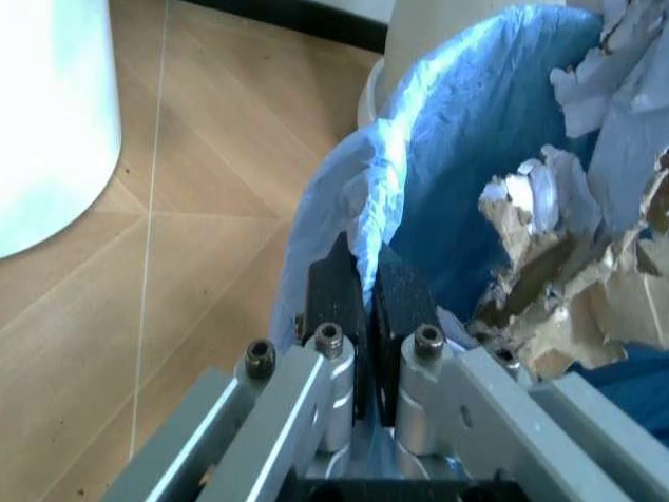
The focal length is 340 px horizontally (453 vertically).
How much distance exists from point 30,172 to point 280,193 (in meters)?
0.329

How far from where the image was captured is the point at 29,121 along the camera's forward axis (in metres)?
0.331

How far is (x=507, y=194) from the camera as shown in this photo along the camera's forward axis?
166 mm

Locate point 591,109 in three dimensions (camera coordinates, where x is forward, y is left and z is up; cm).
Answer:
(15.6, -11.8, 4.9)

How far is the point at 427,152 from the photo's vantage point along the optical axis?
6.49 inches

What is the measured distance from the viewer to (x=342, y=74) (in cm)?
82.4

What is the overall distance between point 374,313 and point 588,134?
140 millimetres

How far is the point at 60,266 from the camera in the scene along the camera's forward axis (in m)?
0.414

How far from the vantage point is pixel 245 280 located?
496mm

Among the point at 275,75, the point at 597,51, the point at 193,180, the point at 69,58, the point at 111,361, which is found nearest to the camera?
the point at 597,51

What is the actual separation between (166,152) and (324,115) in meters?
0.327

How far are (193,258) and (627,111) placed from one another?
46.9 centimetres

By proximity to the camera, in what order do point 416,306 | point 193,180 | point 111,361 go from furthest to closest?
point 193,180, point 111,361, point 416,306

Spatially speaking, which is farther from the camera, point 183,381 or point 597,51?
point 183,381

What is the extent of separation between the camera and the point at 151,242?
469 mm

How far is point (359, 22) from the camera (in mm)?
861

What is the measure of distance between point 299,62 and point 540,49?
0.708m

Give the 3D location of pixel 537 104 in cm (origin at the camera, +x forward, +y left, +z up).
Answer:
(15.8, -9.4, 5.1)

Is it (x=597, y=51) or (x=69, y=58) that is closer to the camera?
(x=597, y=51)

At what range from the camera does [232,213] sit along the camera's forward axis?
538mm

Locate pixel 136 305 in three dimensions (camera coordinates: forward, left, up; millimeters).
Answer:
(426, 250, -51)

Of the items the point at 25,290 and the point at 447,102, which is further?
the point at 25,290

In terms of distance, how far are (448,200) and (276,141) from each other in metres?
0.503
